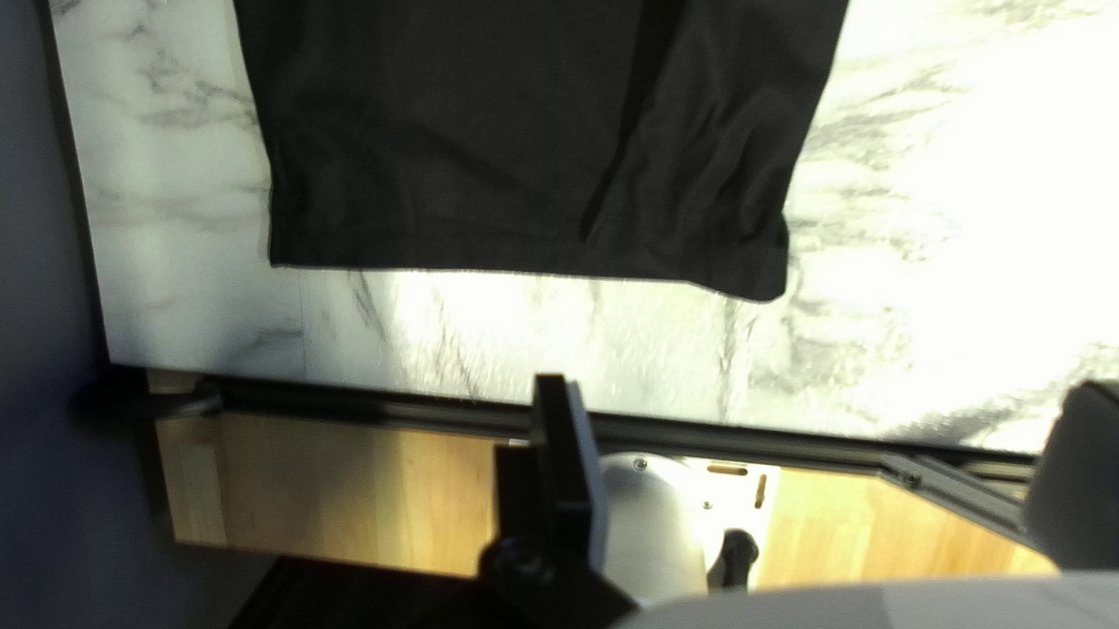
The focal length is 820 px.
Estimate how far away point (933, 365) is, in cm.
51.0
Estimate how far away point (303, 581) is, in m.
1.017
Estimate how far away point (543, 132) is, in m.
0.495
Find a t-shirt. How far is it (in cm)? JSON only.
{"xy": [548, 128], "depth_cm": 49.4}
